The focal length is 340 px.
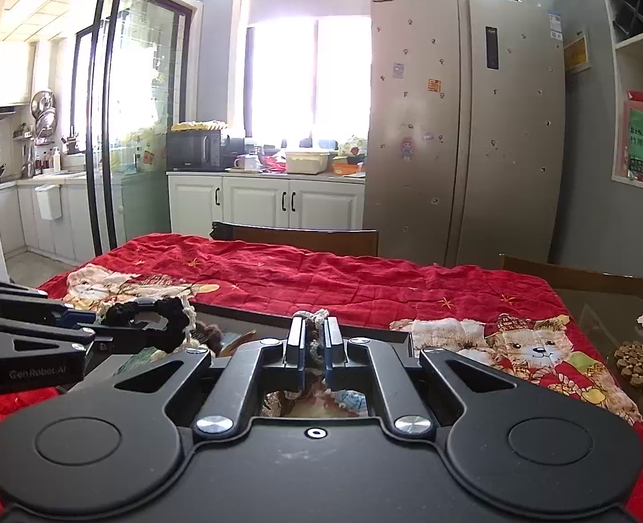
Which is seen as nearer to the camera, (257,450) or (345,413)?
(257,450)

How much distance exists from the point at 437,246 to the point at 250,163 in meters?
1.26

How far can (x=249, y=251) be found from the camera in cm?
70.6

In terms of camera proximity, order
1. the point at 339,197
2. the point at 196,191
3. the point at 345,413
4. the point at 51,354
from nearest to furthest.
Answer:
the point at 51,354, the point at 345,413, the point at 339,197, the point at 196,191

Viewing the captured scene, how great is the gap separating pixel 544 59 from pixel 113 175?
246.6 cm

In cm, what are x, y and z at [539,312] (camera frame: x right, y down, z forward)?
(35.9, 8.8, 47.0)

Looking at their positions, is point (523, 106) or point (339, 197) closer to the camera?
point (523, 106)

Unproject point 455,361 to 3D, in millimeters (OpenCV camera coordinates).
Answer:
(36, 27, 83)

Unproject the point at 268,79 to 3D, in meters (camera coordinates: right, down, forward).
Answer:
(-0.387, -1.332, 2.202)

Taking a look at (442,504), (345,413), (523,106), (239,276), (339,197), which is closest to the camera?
(442,504)

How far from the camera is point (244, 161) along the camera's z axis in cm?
204.6

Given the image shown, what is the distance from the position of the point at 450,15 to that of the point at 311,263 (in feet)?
4.23

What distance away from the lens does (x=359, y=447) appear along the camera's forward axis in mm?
52

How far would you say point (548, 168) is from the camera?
1.21 m

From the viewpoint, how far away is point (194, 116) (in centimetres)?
229.3

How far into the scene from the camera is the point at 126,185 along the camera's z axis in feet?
6.38

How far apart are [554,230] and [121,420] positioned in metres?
1.73

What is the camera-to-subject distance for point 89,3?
1975 mm

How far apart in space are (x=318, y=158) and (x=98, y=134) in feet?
4.45

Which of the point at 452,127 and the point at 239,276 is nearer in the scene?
the point at 239,276

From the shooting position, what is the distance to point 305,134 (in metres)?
2.23

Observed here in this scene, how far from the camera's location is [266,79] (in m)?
2.21

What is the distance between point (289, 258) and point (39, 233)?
330.8 cm
